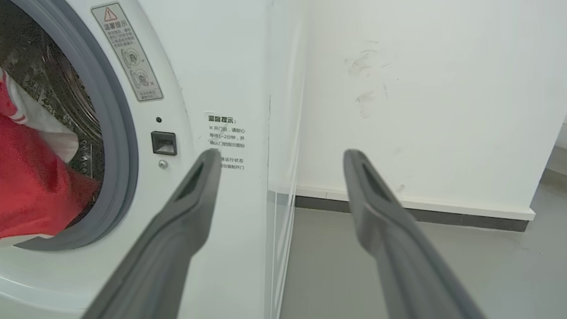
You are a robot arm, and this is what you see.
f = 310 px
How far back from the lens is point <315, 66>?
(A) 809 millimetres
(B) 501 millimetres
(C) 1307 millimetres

A

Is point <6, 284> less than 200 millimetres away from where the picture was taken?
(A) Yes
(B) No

B

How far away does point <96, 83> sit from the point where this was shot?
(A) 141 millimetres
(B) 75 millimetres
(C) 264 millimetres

C

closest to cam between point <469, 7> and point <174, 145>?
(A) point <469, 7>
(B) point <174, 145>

B

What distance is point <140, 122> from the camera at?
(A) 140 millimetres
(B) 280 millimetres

B

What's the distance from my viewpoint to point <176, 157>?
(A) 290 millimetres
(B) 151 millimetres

A

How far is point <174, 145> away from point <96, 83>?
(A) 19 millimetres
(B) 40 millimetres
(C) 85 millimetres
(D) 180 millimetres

C

